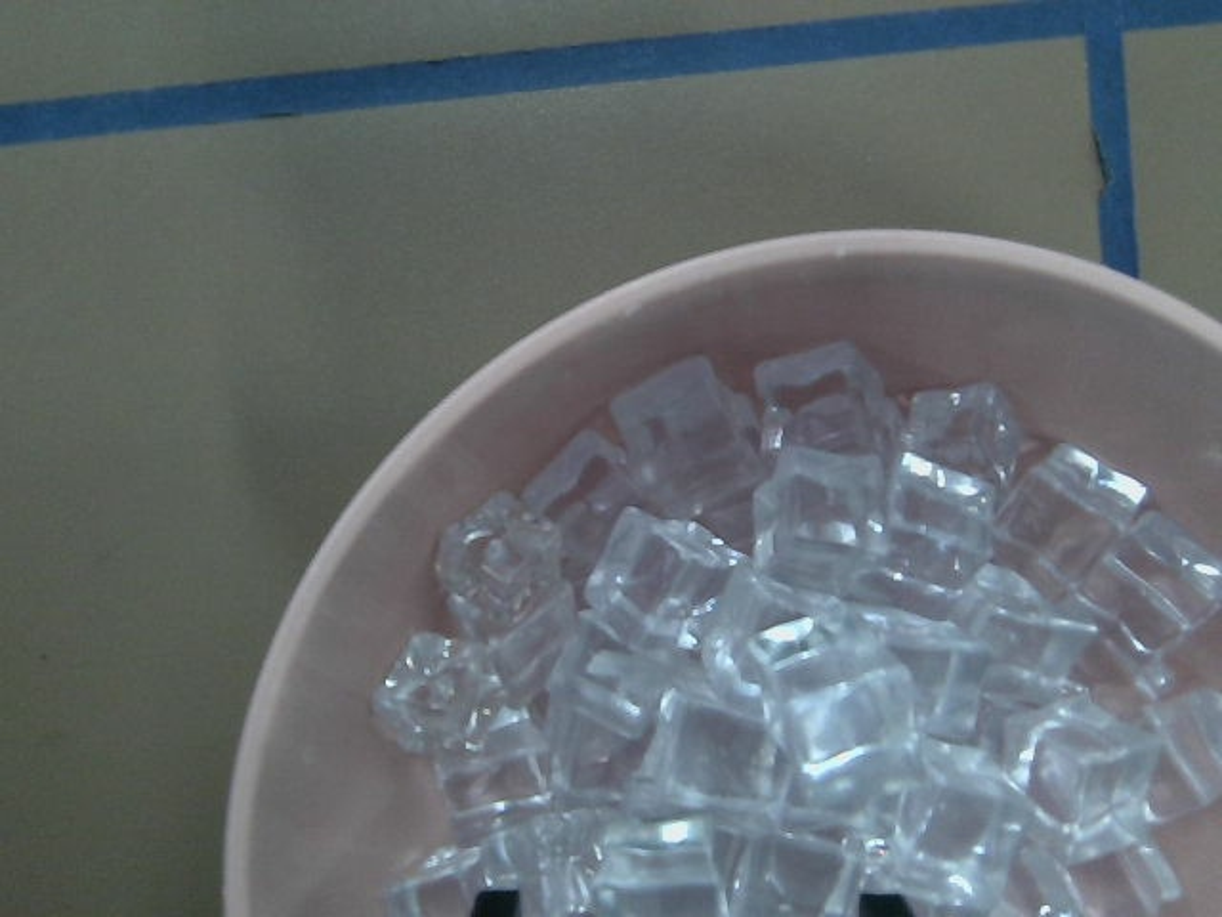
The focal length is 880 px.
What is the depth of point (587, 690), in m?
0.184
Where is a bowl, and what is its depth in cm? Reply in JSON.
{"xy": [1110, 367], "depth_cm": 15.4}
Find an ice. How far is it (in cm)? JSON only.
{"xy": [440, 696], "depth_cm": 18.1}
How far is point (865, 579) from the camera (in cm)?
17.5
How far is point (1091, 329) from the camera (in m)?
0.146
